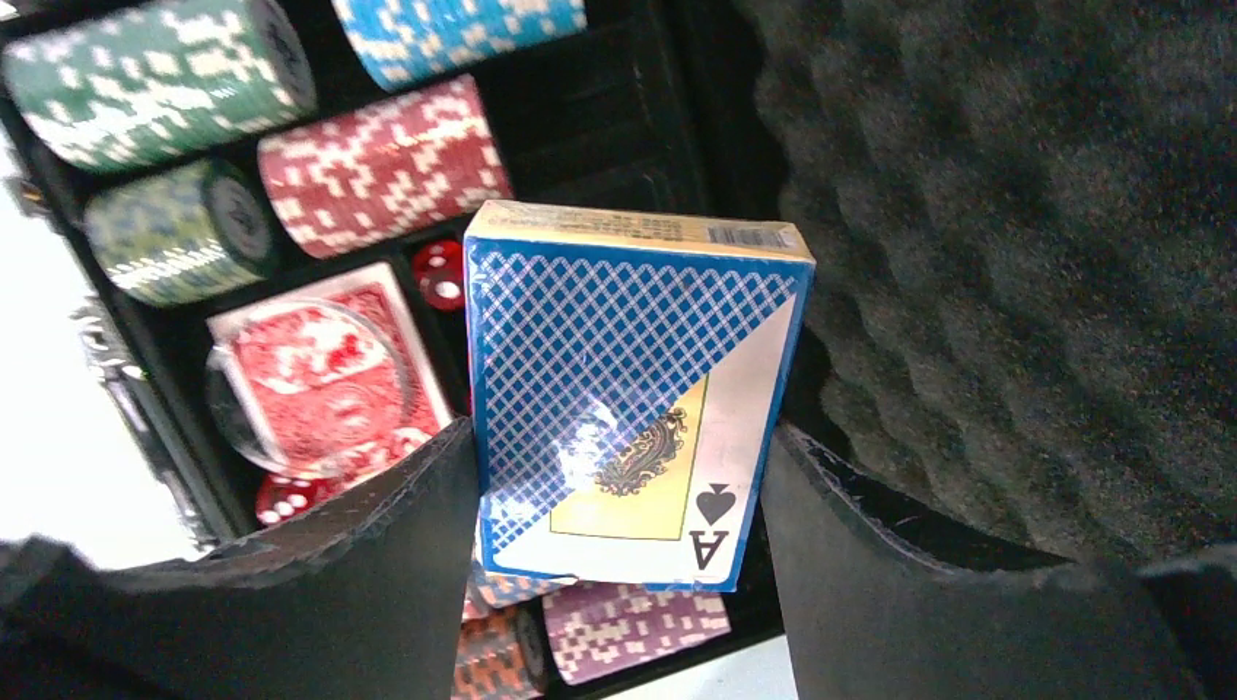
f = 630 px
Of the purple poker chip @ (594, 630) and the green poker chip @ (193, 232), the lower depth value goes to the green poker chip.
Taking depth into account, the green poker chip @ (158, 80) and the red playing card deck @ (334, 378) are 101mm apart.
